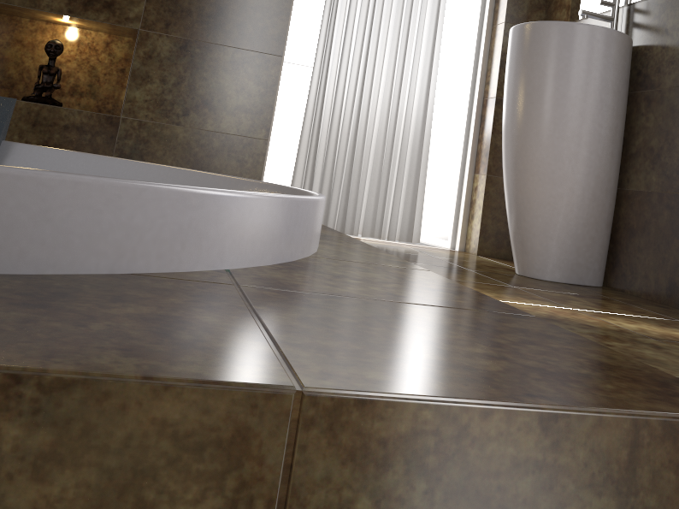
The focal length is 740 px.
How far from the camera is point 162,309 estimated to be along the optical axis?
1.98 feet

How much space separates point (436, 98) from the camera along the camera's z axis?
378cm

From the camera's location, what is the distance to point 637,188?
8.50 ft

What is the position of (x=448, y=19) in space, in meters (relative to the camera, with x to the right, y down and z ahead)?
(0.57, -1.21, 3.73)

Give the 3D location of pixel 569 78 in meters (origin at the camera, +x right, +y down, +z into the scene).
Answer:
(0.80, -0.59, 2.47)

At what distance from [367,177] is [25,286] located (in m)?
2.62

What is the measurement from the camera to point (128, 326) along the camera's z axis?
531 millimetres

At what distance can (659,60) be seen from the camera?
249cm

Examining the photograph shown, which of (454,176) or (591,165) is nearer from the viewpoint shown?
(591,165)

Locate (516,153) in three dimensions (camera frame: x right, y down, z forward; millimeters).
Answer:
(631, -348, 2609)

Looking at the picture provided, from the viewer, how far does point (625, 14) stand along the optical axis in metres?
2.69

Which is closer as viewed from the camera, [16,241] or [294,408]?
[294,408]

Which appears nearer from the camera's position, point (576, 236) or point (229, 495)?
point (229, 495)

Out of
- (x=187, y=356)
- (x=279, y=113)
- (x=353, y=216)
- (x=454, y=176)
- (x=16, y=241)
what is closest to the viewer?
(x=187, y=356)

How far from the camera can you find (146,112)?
9.68ft

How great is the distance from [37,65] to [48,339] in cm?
297

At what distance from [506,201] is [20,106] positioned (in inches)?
73.7

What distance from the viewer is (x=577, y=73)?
246 cm

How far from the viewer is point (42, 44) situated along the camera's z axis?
3.08 metres

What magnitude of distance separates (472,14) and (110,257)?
316 cm

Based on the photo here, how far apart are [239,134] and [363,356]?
2601 millimetres

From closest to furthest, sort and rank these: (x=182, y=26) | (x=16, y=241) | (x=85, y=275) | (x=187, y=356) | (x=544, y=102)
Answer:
(x=187, y=356)
(x=16, y=241)
(x=85, y=275)
(x=544, y=102)
(x=182, y=26)

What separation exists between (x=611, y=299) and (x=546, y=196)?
0.41 metres
